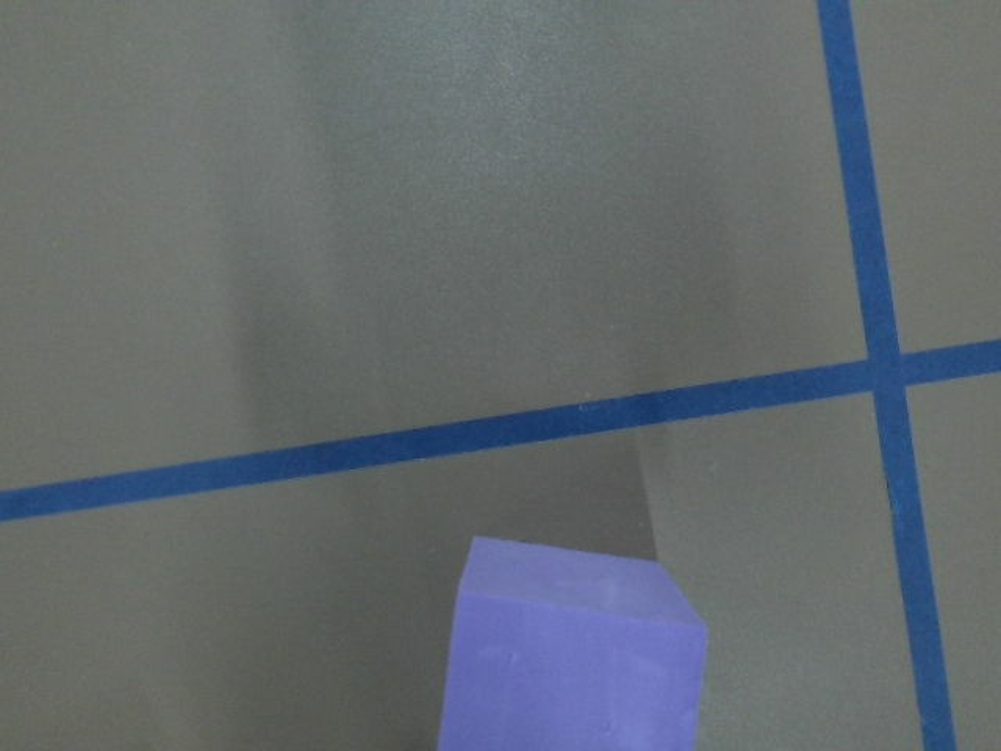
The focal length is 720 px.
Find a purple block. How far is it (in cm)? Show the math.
Pixel: (579, 656)
Edges: (452, 643), (701, 673)
Apparent span = sqrt((701 - 452)**2 + (673 - 643)**2) = 251 px
Physical span ~ 5.8 cm
Depth = focal length * physical span / apparent span = 720 * 5.8 / 251 = 16.6 cm
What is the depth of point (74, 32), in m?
0.235
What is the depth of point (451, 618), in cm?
23.4
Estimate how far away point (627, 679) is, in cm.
16.8
